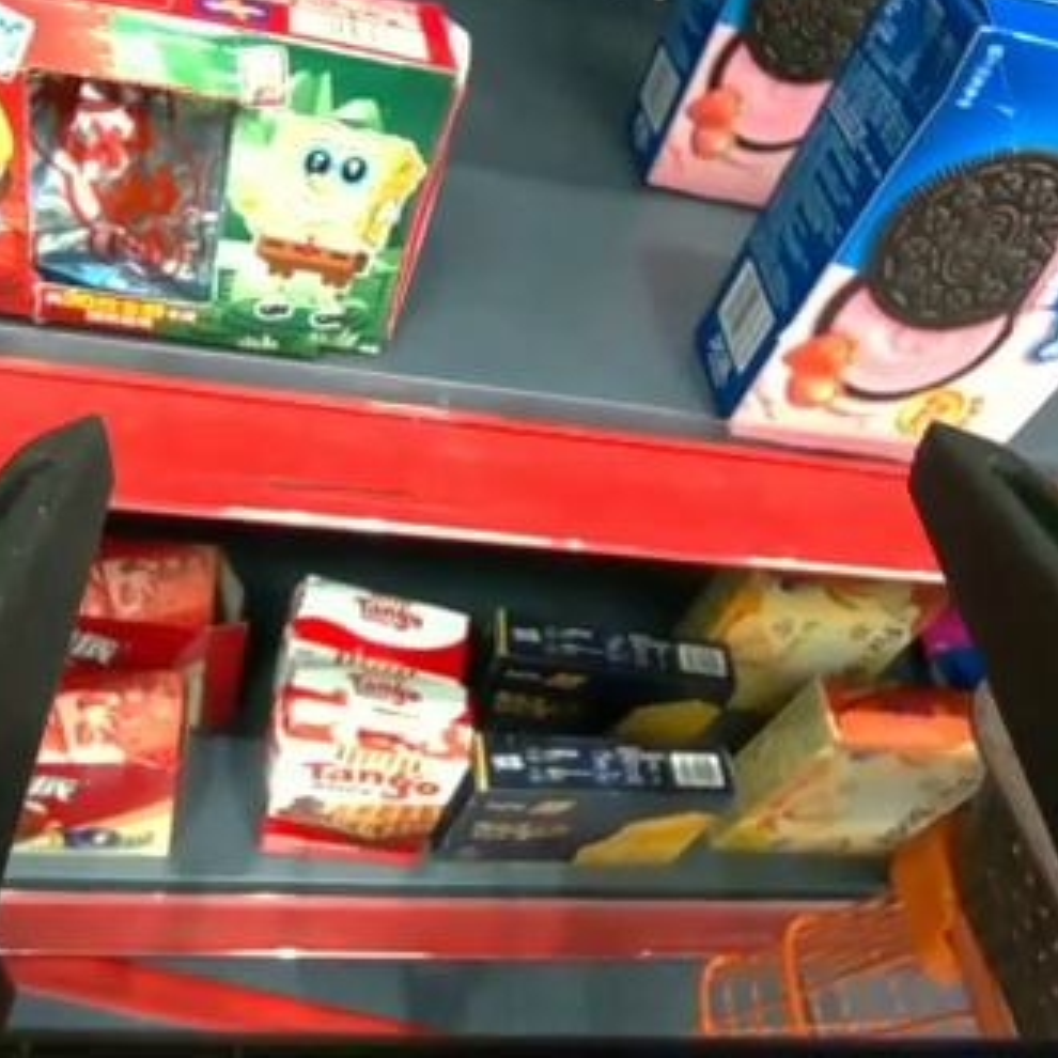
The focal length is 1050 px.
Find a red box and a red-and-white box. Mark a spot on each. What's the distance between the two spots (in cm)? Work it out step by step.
Red box: at (161, 610), depth: about 58.6 cm
Red-and-white box: at (373, 694), depth: about 55.7 cm
Offset in the image plane: about 12.7 cm
Depth offset = 58.6 - 55.7 = 2.9 cm
Straight-line distance = sqrt(offset in the image plane^2 + depth offset^2) = sqrt(12.7^2 + 2.9^2) = 13.0 cm
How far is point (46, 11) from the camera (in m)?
0.232
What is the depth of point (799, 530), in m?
0.368
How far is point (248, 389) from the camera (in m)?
0.308
